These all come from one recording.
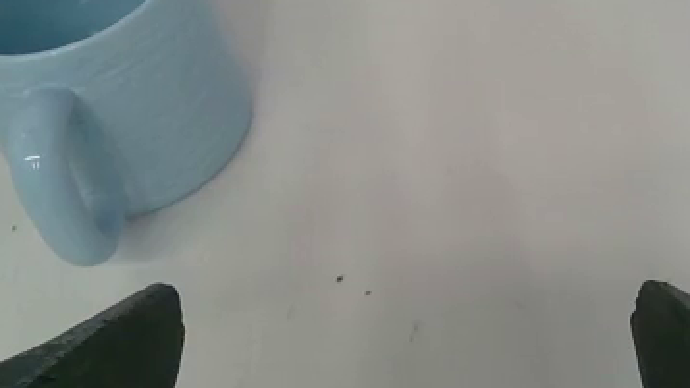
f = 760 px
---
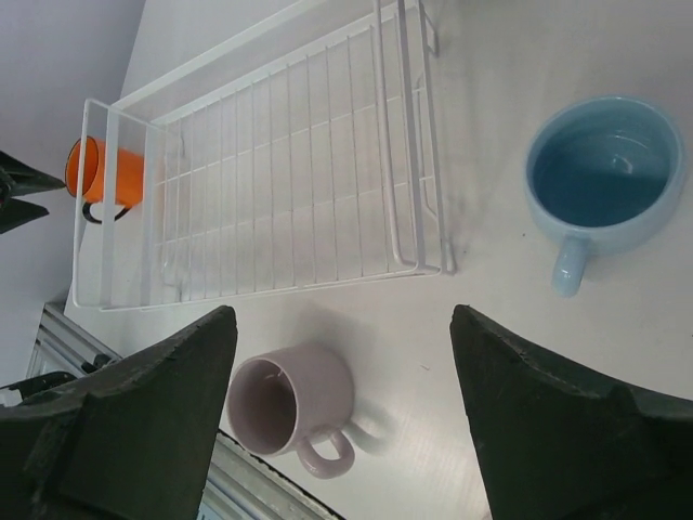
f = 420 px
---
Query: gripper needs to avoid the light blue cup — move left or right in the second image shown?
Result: Left
